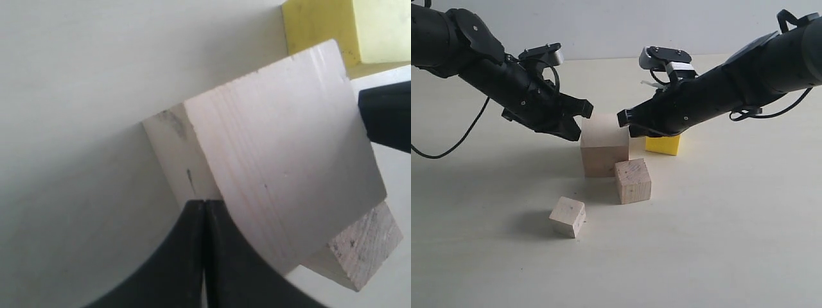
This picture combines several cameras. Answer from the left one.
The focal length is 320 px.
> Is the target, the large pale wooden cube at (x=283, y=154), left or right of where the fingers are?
right
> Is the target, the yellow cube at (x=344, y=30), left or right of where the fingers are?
right
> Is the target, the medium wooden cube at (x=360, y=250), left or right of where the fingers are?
right
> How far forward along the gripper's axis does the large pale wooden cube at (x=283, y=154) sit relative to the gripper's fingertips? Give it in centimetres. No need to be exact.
2 centimetres
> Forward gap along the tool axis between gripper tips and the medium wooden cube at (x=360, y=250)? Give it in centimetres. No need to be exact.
5 centimetres
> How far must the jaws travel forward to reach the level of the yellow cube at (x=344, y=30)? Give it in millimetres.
93 millimetres
